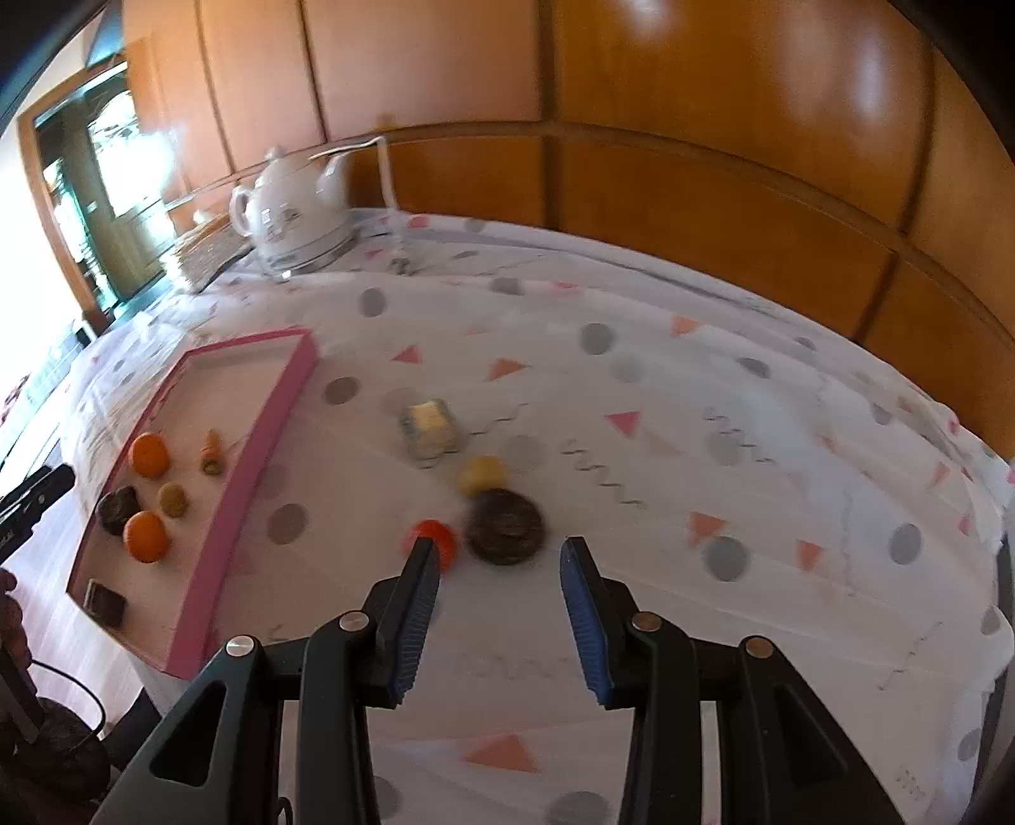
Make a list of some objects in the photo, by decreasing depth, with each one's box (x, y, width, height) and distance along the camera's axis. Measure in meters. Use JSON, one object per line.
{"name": "wicker basket", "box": [163, 214, 89, 79], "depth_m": 0.479}
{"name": "white electric kettle", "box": [230, 147, 125, 130], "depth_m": 0.388}
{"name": "pink tray", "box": [67, 329, 250, 350], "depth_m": 0.304}
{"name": "orange carrot", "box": [200, 430, 25, 46], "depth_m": 0.235}
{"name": "dark brown round object", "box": [466, 488, 80, 77], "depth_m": 0.200}
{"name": "red tomato", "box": [403, 519, 54, 53], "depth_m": 0.198}

